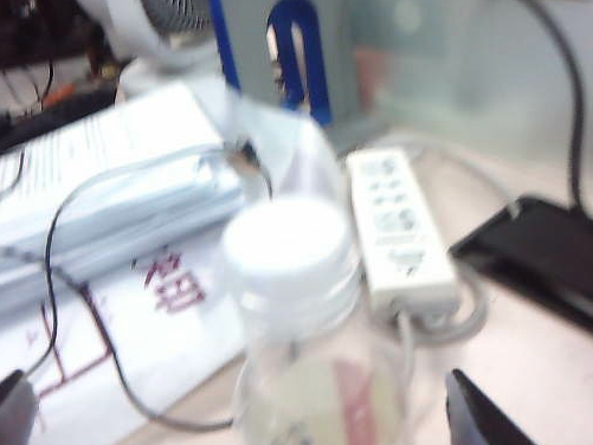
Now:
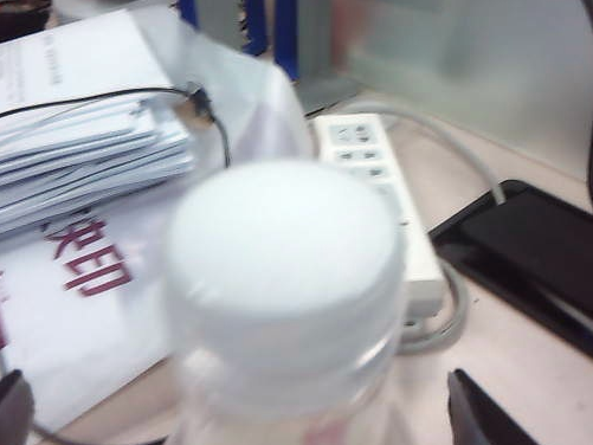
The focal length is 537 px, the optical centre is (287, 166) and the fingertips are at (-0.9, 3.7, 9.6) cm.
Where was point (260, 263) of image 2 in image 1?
[275, 252]
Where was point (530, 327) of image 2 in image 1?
[545, 318]
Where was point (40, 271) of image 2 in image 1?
[135, 297]
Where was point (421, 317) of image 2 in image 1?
[445, 312]
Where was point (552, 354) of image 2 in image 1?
[563, 338]
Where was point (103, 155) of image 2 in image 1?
[175, 204]
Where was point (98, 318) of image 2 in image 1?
[183, 329]
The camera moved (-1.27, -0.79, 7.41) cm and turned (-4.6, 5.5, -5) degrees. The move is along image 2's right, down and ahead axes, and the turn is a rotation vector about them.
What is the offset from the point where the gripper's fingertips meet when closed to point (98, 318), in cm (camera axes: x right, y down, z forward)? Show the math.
Match in image 1: (183, 329)
Lens distortion: small
Corrected for the turn = (183, 329) rotated by (4.6, -5.5, 5) degrees = (119, 274)
Shift in y = 274 - 318 = -44 px
Pixels from centre = 274 - 166 = 108 px
Depth = (focal length × move down - pixels from centre × move ahead) / shift = (537 × (-0.79) - 108 × 7.41) / (-44) = (-424.23 - 800.28) / (-44) = -1224.51 / (-44) = 27.8 cm
Right of the camera = (x - centre x) × depth / focal length = (98 - 287) × 27.8 / 537 = -9.8 cm
Down from the camera = (y - centre y) × depth / focal length = (318 - 166) × 27.8 / 537 = 7.9 cm
Offset = (right, down, depth) - fingertips = (-9.8, 7.9, 27.8) - (-0.9, 3.7, 9.6) = (-8.9, 4.2, 18.2) cm
Is that point where the fingertips would close? no
